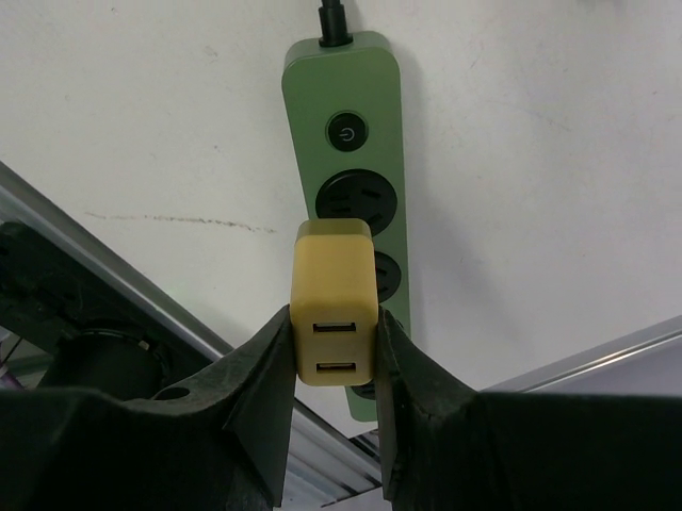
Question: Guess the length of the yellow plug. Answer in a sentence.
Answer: Judging from the image, the yellow plug is about 5.6 cm long.

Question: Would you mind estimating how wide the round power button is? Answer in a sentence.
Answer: The width across the round power button works out to 1.6 cm.

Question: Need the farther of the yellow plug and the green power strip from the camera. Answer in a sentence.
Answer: Comparing how far the yellow plug and the green power strip are from the camera, the farther is the green power strip.

